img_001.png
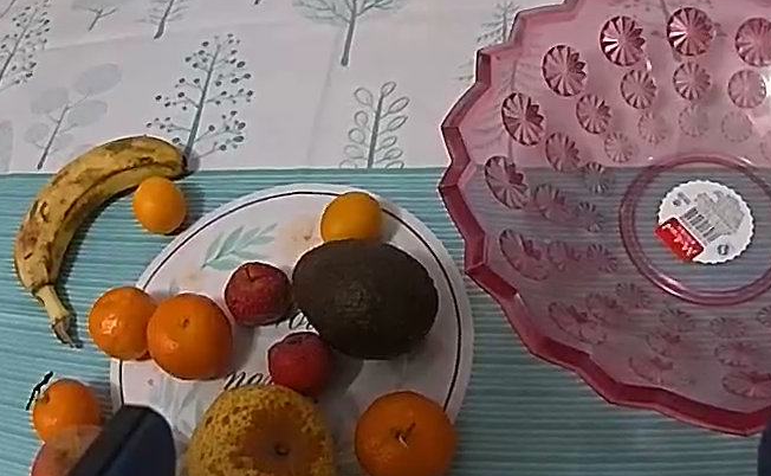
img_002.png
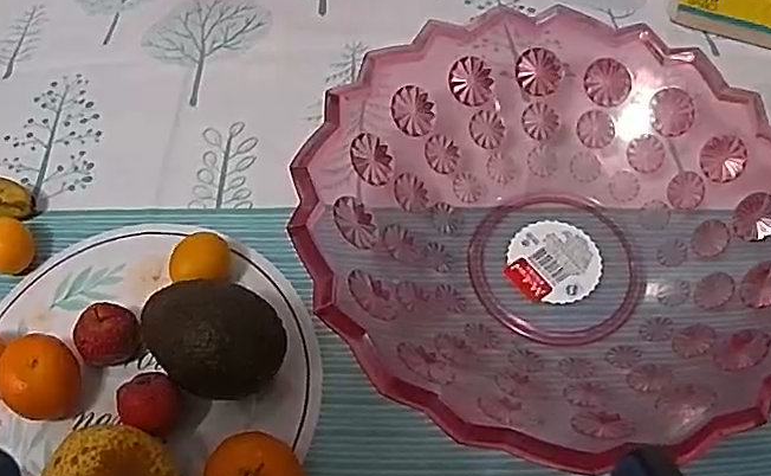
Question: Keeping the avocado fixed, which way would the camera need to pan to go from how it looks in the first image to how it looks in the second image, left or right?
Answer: right

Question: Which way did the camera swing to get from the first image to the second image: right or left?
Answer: right

